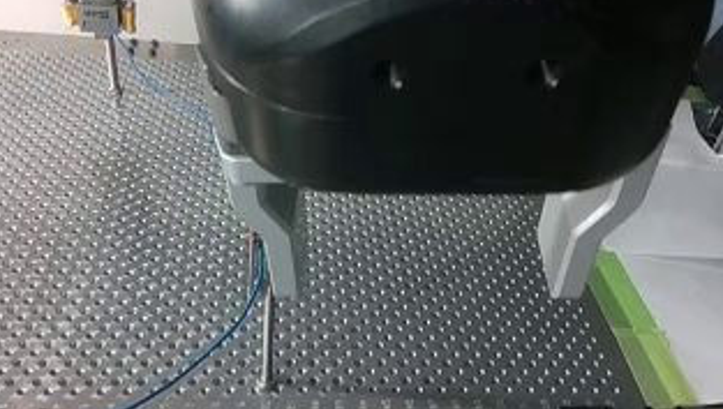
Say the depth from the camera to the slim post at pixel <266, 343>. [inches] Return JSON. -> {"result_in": 21.7}
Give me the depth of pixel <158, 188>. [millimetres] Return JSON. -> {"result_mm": 779}
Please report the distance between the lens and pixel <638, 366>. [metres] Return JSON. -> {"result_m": 0.643}
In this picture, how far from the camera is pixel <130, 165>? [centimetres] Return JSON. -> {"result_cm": 80.8}
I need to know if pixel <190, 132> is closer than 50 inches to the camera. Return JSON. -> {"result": true}
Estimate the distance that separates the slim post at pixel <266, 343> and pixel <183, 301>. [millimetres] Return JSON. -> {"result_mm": 133}
